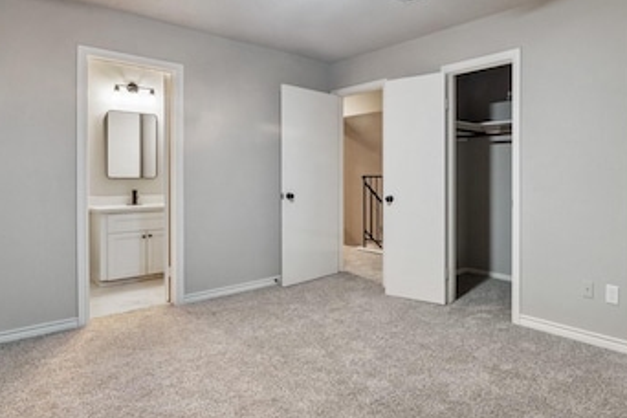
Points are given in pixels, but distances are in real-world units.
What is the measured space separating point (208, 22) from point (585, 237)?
3.48 meters

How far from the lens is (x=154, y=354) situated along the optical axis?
310cm

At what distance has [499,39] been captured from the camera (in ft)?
10.7

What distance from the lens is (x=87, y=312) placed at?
380cm

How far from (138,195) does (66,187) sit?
1.90 m

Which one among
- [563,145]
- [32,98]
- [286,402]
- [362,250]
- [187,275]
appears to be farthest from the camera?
[362,250]

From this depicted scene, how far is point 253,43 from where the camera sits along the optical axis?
443cm

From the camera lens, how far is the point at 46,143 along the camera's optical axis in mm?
3572

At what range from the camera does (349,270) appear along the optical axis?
536 centimetres

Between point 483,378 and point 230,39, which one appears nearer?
point 483,378

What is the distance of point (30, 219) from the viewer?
11.7 ft

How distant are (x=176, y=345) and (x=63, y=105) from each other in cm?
197

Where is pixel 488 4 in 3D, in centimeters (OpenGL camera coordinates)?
(136, 158, -309)

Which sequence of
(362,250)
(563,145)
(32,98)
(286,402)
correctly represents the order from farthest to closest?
(362,250)
(32,98)
(563,145)
(286,402)

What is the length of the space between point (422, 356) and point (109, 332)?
2311 mm

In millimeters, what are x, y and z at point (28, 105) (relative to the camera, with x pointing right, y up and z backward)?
(-1962, 762, -3487)

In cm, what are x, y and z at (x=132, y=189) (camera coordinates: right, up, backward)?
(-199, 26, -552)

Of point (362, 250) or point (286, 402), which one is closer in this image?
point (286, 402)

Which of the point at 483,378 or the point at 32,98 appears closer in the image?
the point at 483,378

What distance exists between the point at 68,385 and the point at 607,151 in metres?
3.51

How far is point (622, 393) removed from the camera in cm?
212

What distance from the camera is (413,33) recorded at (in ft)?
12.8

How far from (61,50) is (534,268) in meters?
3.88
